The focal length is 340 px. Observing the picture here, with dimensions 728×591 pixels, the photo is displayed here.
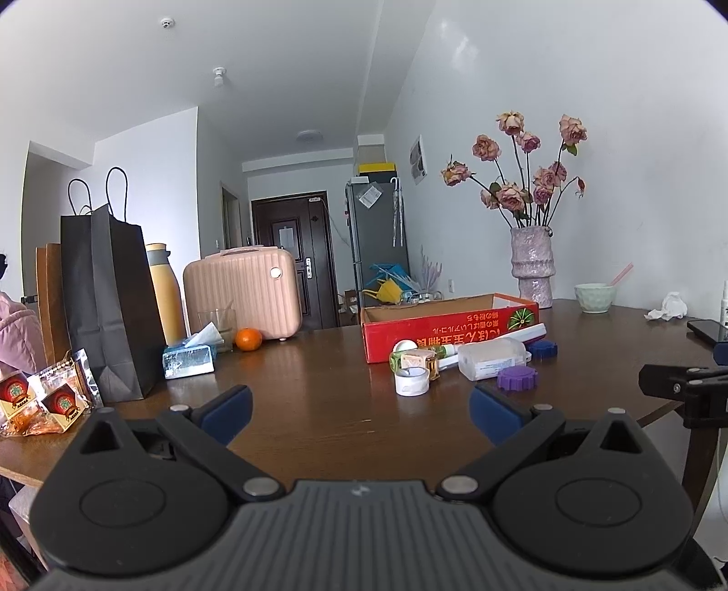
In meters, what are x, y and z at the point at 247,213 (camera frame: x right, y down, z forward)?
(-1.685, -1.323, 4.695)

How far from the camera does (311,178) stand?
4.900 meters

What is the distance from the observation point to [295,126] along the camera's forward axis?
3574 mm

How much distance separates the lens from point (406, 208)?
3.273 meters

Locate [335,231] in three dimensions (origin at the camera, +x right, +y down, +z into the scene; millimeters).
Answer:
(-394, -1084, 5031)

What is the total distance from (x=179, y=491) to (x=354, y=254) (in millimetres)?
3530

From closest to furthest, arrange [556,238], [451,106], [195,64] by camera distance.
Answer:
[556,238]
[451,106]
[195,64]

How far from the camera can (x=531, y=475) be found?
0.191ft

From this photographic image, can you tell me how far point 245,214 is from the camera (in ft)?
15.029

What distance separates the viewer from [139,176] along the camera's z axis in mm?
2637

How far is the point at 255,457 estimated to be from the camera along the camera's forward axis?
290 millimetres

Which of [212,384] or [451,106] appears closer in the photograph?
[212,384]

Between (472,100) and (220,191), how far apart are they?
3002 mm

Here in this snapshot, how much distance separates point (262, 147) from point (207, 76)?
1.916 m

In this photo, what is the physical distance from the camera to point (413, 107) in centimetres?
243.4

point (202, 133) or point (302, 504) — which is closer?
point (302, 504)

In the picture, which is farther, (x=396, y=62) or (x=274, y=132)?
(x=274, y=132)

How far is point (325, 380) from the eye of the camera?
503mm

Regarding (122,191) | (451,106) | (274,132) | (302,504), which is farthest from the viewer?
(274,132)

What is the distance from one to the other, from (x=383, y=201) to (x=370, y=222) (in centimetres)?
26.0

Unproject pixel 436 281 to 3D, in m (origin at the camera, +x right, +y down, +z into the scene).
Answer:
(0.581, -0.172, 2.604)

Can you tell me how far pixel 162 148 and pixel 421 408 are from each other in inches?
135.44

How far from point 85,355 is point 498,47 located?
1.687 meters
